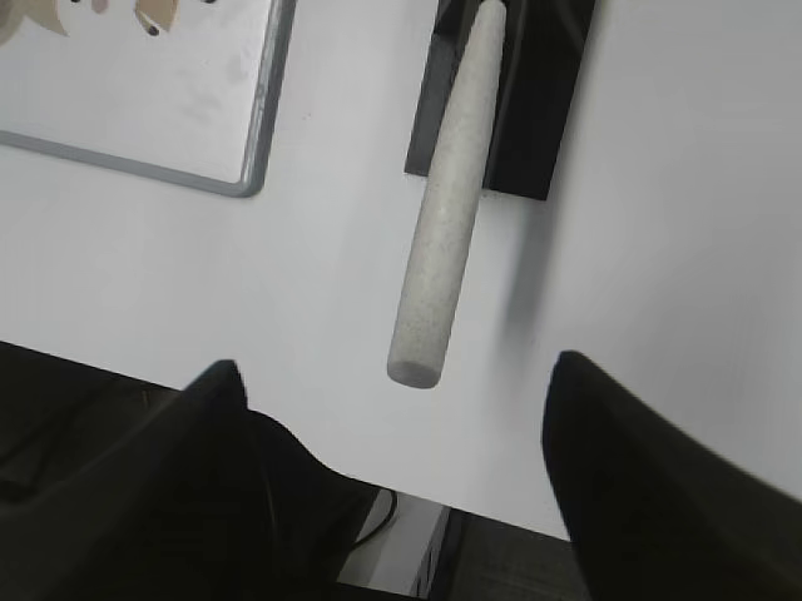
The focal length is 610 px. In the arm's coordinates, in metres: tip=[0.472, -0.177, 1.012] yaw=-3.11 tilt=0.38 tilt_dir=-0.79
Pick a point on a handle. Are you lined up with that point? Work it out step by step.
Handle: pixel (441, 243)
Going straight down, the gripper lands at: (461, 316)
Error right in the image ≈ -0.006 m
Error up in the image ≈ 0.024 m
Image right, in the arm's axes = (cos(yaw), sin(yaw)) = (cos(-3.11), sin(-3.11)) = (-1.000, -0.032)
Image up, in the arm's axes = (-sin(yaw), cos(yaw)) = (0.032, -1.000)
Move = error right × image right + error up × image up = -0.006 × (-1.000, -0.032) + 0.024 × (0.032, -1.000) = (0.007, -0.024) m
Target = tip + move = (0.472, -0.177) + (0.007, -0.024) = (0.479, -0.201) m
Length of the move = √(0.007² + (-0.024)²) = 0.025 m
Lined up (within 0.02 m)? 0.025 ≥ 0.02, so no
